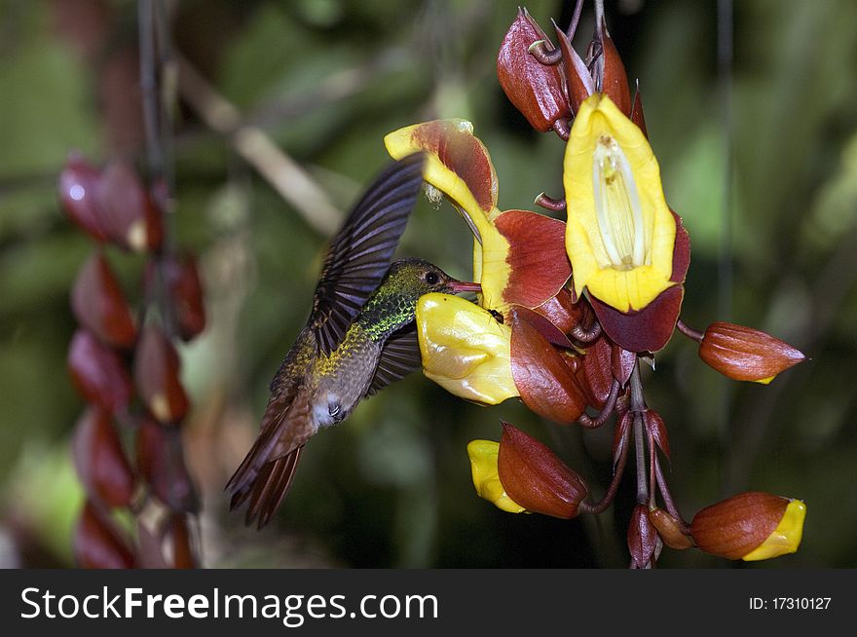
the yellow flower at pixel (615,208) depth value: 29 cm.
